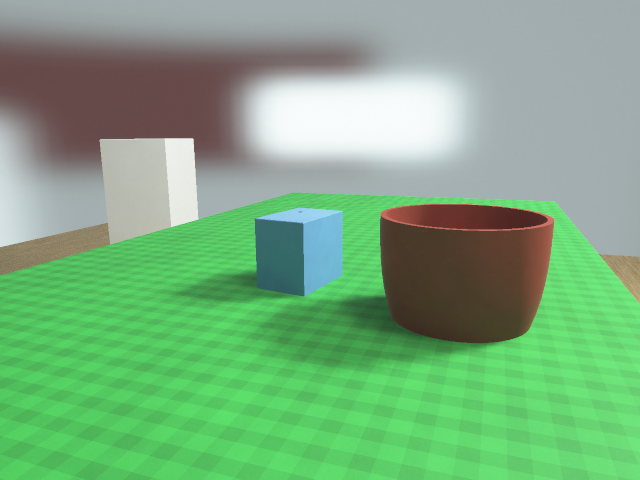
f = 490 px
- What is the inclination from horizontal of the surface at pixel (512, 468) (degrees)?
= 0
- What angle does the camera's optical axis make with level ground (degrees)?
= 12
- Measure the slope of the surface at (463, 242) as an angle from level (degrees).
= 90
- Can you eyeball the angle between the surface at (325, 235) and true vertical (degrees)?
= 0
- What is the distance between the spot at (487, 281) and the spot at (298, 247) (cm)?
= 15.2
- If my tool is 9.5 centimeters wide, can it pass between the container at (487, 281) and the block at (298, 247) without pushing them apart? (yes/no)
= No
